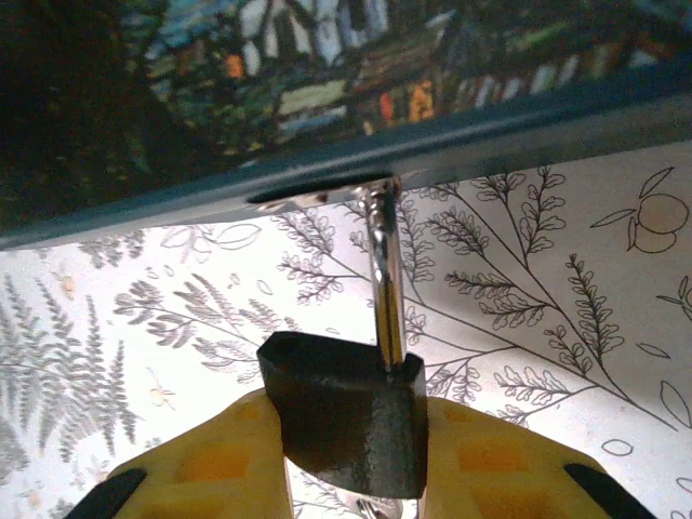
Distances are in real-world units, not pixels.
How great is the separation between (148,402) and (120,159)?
155 millimetres

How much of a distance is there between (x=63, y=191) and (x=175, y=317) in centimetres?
10.9

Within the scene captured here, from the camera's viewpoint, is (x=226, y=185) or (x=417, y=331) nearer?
(x=226, y=185)

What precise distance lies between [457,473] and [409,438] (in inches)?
0.47

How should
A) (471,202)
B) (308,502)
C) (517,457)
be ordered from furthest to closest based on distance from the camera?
(308,502) → (471,202) → (517,457)

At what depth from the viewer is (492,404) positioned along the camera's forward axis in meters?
0.116

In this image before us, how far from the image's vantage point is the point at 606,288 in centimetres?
10.0

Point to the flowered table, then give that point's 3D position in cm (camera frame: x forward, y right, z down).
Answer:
[562,324], at (10.6, 5.4, 1.7)

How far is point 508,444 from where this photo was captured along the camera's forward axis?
71 millimetres

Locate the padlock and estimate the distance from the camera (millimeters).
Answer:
(346, 416), 76 millimeters

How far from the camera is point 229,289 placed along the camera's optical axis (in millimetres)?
155

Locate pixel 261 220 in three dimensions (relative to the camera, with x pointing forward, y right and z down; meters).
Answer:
(0.144, -0.030, -0.013)

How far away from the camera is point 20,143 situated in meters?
0.072

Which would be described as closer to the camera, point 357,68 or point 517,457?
point 357,68

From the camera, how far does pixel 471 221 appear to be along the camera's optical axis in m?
0.113

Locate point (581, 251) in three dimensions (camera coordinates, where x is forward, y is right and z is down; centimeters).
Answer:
(10.2, 5.6, -0.2)

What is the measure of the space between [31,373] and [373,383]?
0.241m

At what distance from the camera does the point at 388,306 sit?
0.069m

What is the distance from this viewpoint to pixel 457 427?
2.96 inches

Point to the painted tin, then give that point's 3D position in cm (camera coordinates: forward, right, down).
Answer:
(324,65), at (4.9, -0.3, -2.3)
